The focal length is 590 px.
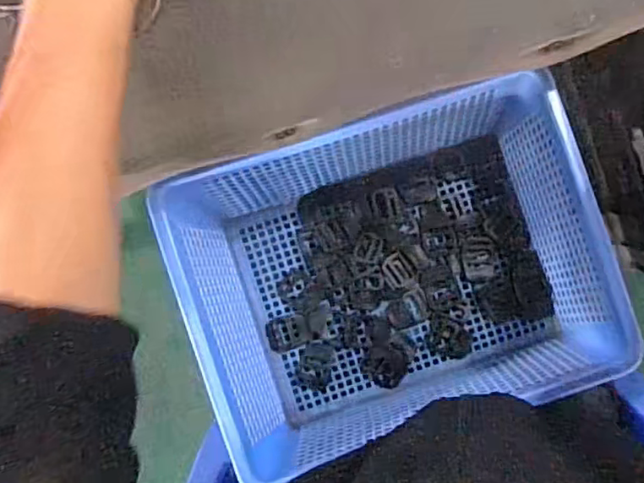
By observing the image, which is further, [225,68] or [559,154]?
[559,154]

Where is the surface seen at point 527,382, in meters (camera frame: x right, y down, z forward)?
(0.154, 0.105, 0.422)

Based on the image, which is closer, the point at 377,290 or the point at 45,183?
the point at 45,183

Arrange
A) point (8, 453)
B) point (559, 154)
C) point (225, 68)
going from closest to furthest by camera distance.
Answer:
1. point (8, 453)
2. point (225, 68)
3. point (559, 154)

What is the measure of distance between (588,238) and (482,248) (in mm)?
108

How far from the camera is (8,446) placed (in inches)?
10.04

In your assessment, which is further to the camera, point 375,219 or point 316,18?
point 375,219

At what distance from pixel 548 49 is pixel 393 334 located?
26.1cm

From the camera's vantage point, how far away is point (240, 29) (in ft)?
1.248

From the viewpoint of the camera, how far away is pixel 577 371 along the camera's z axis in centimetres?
40.2

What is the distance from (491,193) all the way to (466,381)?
0.551 ft

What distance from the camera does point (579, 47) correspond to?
381 millimetres

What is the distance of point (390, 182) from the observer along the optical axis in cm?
51.4

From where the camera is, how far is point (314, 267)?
52.0cm

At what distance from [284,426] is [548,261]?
0.264 meters

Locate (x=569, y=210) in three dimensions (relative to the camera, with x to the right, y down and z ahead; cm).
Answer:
(18.8, -2.4, 43.3)

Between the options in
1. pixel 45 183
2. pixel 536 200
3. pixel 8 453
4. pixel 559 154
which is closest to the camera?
pixel 8 453

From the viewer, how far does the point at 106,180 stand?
0.322m

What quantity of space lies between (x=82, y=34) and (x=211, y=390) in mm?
234

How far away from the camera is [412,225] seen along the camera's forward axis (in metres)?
0.513

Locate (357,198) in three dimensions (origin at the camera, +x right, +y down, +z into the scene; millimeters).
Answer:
(31, -36, 514)

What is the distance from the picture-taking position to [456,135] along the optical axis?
49.4 cm

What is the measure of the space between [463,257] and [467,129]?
109 millimetres
